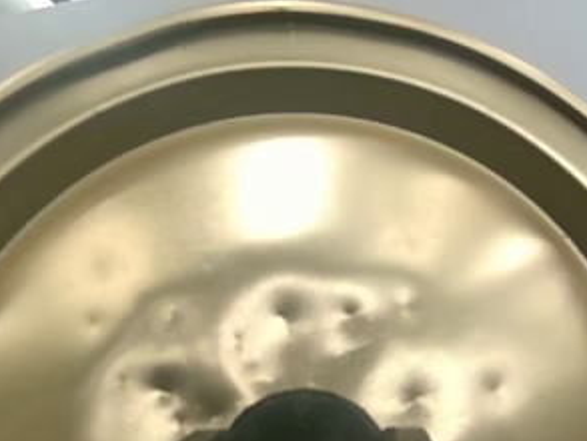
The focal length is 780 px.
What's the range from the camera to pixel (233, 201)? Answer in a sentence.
Looking through the camera, pixel (233, 201) is about 161 mm away.
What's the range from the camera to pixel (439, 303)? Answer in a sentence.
Looking through the camera, pixel (439, 303) is about 153 mm away.
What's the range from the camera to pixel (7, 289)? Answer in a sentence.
Looking through the camera, pixel (7, 289) is about 158 mm away.
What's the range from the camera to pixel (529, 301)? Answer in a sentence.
Looking through the camera, pixel (529, 301) is about 152 mm away.
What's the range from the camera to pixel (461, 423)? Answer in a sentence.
Looking through the camera, pixel (461, 423) is about 145 mm away.
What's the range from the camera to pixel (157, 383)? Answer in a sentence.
Looking through the camera, pixel (157, 383) is about 151 mm away.
